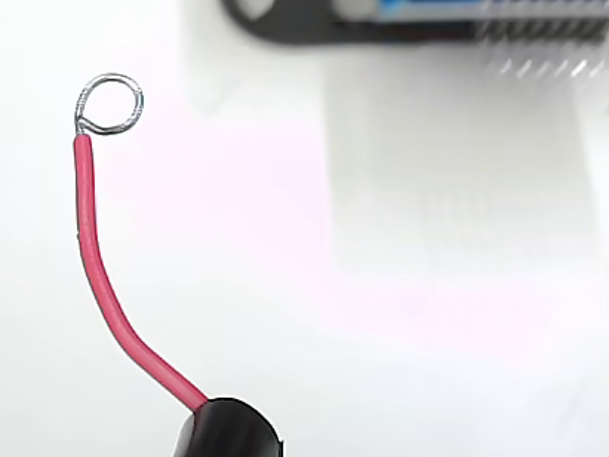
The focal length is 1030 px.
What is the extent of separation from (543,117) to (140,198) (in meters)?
0.140

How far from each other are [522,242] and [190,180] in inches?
4.30

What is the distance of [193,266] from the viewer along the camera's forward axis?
1.047 feet

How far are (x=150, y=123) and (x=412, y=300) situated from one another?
0.107m

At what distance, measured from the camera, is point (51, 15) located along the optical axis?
1.206ft

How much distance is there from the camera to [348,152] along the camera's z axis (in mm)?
339

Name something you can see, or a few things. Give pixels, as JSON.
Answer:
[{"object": "red wire", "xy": [105, 287]}]

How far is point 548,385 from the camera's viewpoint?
300 millimetres

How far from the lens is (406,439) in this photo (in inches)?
11.51

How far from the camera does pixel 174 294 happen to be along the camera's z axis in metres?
0.314

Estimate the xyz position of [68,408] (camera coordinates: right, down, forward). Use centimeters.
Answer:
(-7.1, 5.4, 29.6)

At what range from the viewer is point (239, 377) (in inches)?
11.87

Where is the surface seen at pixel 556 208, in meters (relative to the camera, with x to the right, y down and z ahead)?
(0.083, -0.007, 0.329)

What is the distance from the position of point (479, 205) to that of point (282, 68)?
84 mm

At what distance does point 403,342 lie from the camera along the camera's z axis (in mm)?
307
